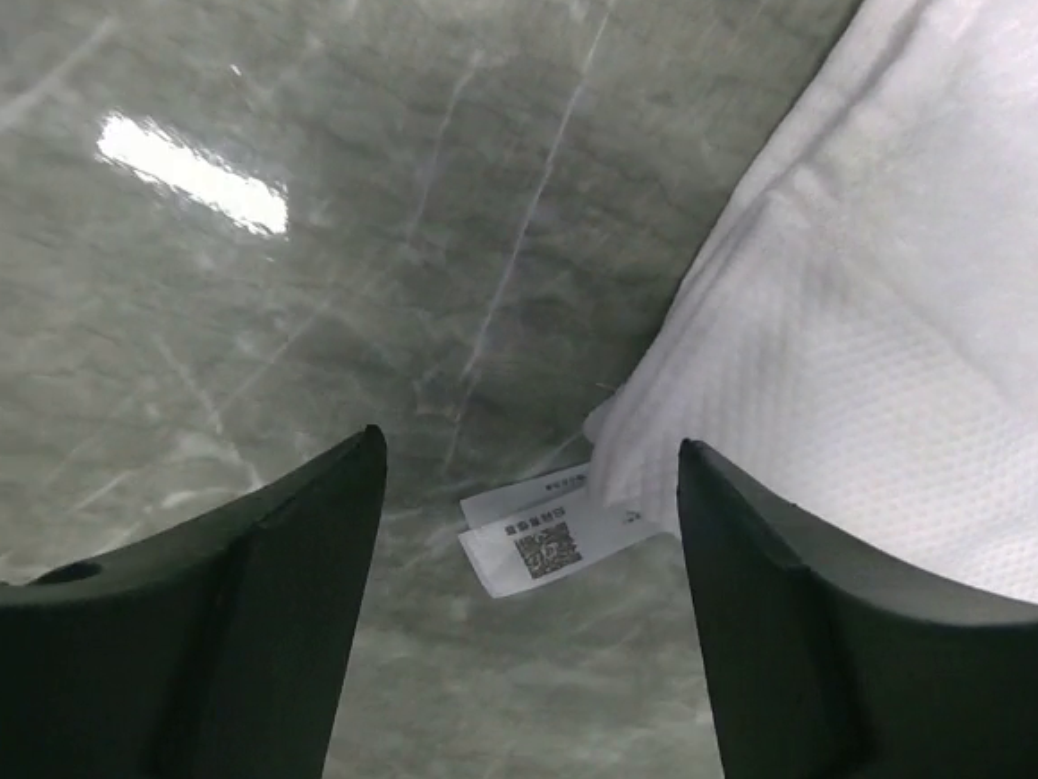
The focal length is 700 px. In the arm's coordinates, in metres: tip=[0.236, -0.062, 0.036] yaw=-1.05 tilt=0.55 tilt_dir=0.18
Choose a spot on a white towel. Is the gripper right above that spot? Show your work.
White towel: pixel (895, 335)
Where the gripper would land: (514, 404)
Error right in the picture ≈ 0.099 m
Error up in the picture ≈ 0.014 m
Picture right, in the arm's axes = (cos(yaw), sin(yaw)) = (cos(-1.05), sin(-1.05)) = (0.498, -0.867)
Picture up, in the arm's axes = (-sin(yaw), cos(yaw)) = (0.867, 0.498)
Move = error right · picture right + error up · picture up = 0.099 · (0.498, -0.867) + 0.014 · (0.867, 0.498) = (0.061, -0.079) m
New position = tip + move = (0.236, -0.062) + (0.061, -0.079) = (0.297, -0.141) m
Length of the move = √(0.061² + (-0.079)²) = 0.100 m
Lined up (within 0.02 m)? 0.100 ≥ 0.02, so no
